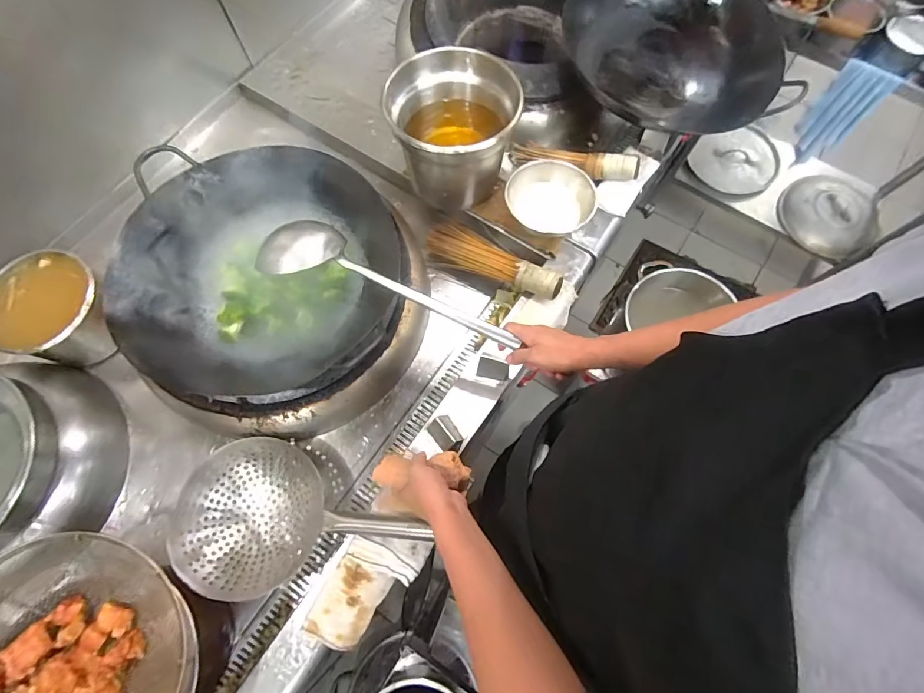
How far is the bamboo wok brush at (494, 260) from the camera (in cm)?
83.6
